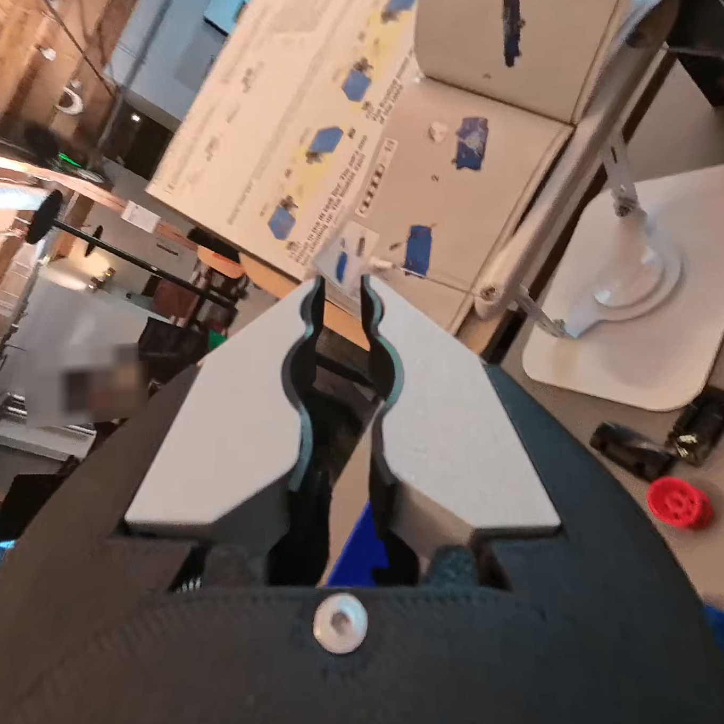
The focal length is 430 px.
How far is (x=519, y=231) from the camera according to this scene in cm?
28.5

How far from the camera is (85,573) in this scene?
0.059 metres

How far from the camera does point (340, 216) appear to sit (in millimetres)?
344

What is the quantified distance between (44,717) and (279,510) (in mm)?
34

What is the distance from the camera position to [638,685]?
0.049 meters

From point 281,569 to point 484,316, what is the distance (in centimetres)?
41.2

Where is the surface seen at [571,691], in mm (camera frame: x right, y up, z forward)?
(21, -33, 48)

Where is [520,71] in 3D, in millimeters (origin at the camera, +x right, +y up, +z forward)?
(106, 195, 274)

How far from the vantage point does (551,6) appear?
0.803 feet

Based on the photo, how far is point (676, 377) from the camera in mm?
345

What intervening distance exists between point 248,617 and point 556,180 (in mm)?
306

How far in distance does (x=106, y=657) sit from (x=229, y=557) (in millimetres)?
16

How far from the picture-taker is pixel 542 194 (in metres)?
0.280

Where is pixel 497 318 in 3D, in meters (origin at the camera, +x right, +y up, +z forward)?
(0.095, 0.033, 0.306)

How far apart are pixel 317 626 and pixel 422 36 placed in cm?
37.0

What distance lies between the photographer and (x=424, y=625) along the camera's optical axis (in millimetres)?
52

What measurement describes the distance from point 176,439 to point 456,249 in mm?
262

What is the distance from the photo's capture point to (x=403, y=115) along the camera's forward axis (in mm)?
307
